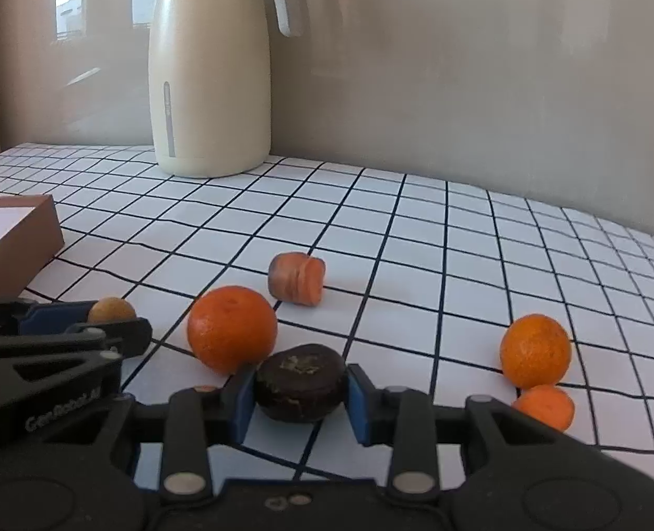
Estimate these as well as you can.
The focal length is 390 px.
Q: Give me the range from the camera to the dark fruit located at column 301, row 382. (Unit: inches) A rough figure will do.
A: approximately 5 inches
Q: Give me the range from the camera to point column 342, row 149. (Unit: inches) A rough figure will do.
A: approximately 18 inches
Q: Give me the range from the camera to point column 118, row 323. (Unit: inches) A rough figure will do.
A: approximately 6 inches
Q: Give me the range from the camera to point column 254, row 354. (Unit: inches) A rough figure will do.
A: approximately 7 inches
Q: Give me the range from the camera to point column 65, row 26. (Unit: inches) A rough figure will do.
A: approximately 17 inches
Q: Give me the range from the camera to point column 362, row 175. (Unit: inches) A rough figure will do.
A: approximately 16 inches
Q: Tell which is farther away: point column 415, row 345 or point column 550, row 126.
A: point column 550, row 126
